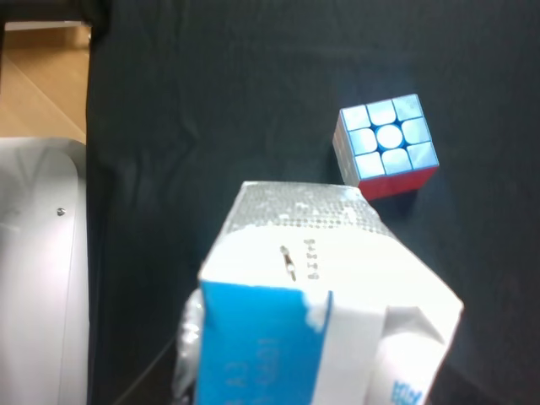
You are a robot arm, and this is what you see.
distance to the point at (x=172, y=150) minus distance to the cube at pixel (x=388, y=146) (centimetres)	7.0
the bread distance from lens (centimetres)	not in frame
